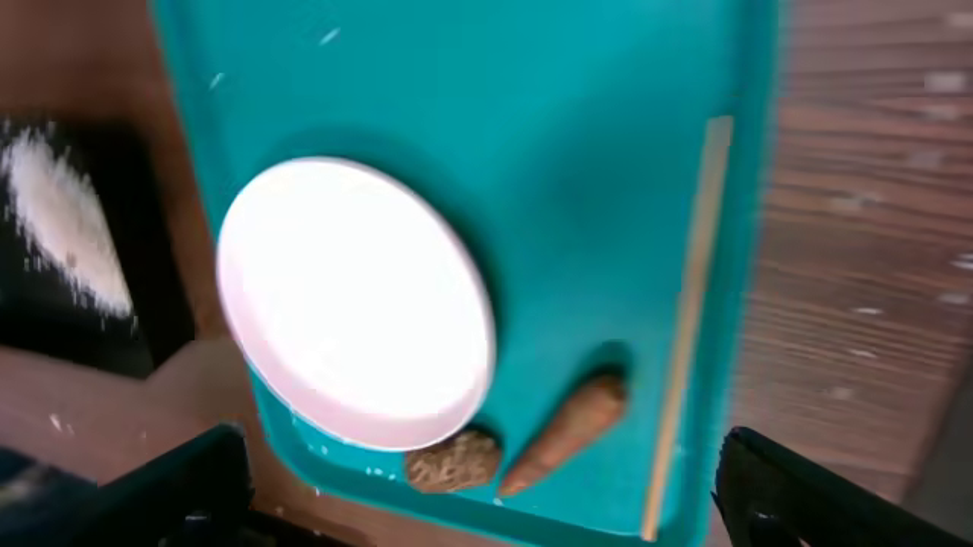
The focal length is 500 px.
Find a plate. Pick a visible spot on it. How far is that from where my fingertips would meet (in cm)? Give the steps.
Where the fingertips would meet: at (481, 452), depth ~ 9.5 cm
Plate: at (358, 304), depth ~ 30.6 cm
Ahead = object depth - fingertip depth = 30.6 - 9.5 = 21.1 cm
Right of the fingertips ~ -7.7 cm
Down from the fingertips ~ -1.4 cm
Straight-line distance = sqrt(ahead**2 + right**2 + down**2) = sqrt(21.1**2 + (-7.7)**2 + (-1.4)**2) = 22.5 cm
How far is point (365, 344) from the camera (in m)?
0.317
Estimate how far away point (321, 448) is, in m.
0.374
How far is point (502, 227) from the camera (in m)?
0.257
